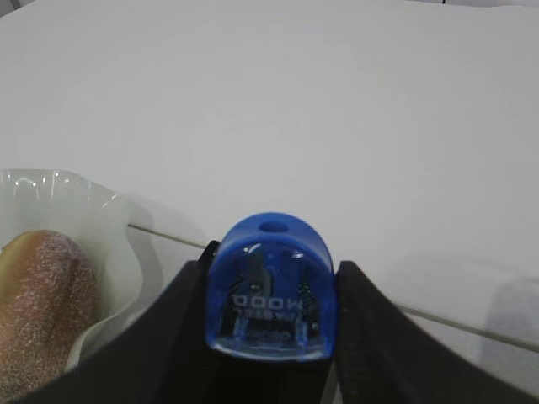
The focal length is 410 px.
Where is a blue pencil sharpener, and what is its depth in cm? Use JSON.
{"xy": [272, 300], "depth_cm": 10.4}
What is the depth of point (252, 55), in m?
0.57
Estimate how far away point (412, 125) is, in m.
0.44
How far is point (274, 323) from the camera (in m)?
0.10
